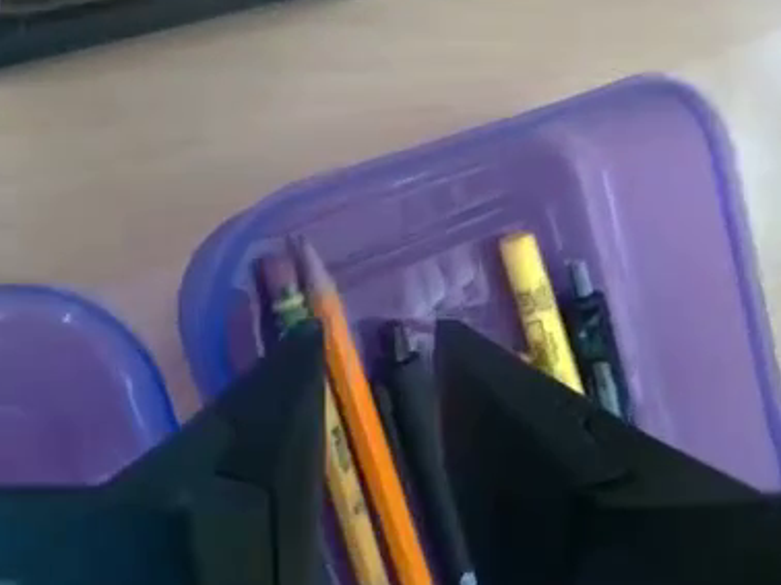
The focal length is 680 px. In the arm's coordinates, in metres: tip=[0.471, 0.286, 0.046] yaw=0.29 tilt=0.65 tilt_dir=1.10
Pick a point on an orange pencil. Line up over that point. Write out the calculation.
Orange pencil: pixel (317, 282)
Spot straight below the gripper: (277, 360)
Offset right in the picture ≈ 0.008 m
Offset up in the picture ≈ 0.016 m
Picture right, in the arm's axes = (cos(yaw), sin(yaw)) = (cos(0.29), sin(0.29)) = (0.958, 0.286)
Picture up, in the arm's axes = (-sin(yaw), cos(yaw)) = (-0.286, 0.958)
Move = offset right × picture right + offset up × picture up = 0.008 × (0.958, 0.286) + 0.016 × (-0.286, 0.958) = (0.003, 0.018) m
New position = tip + move = (0.471, 0.286) + (0.003, 0.018) = (0.474, 0.304) m
Distance to move = √(0.003² + 0.018²) = 0.018 m
Lined up to begin with (within 0.02 m)? 0.018 < 0.02, so yes
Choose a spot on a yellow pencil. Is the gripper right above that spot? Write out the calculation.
Yellow pencil: pixel (527, 275)
Spot straight below the gripper: (277, 360)
Offset right in the picture ≈ 0.065 m
Offset up in the picture ≈ 0.020 m
Picture right, in the arm's axes = (cos(yaw), sin(yaw)) = (cos(0.29), sin(0.29)) = (0.958, 0.286)
Picture up, in the arm's axes = (-sin(yaw), cos(yaw)) = (-0.286, 0.958)
Move = offset right × picture right + offset up × picture up = 0.065 × (0.958, 0.286) + 0.020 × (-0.286, 0.958) = (0.057, 0.038) m
New position = tip + move = (0.471, 0.286) + (0.057, 0.038) = (0.528, 0.324) m
Distance to move = √(0.057² + 0.038²) = 0.069 m
Lined up (within 0.02 m)? 0.069 ≥ 0.02, so no
